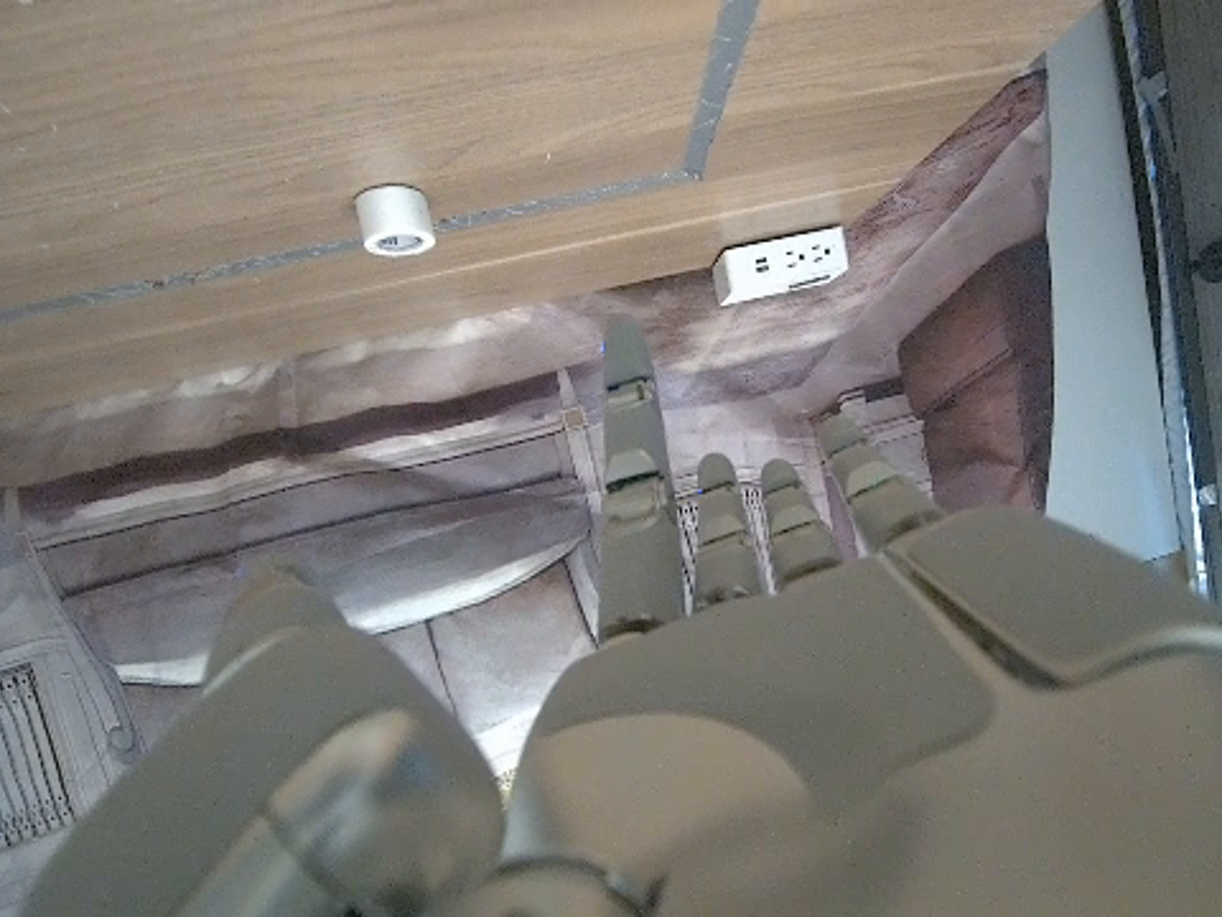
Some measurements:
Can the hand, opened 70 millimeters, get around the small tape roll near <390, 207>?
yep

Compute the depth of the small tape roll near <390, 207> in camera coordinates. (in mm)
330 millimeters.

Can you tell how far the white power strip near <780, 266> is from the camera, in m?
It's roughly 0.627 meters from the lens.

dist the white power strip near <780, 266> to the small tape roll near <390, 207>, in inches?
Approximately 16.4 inches.

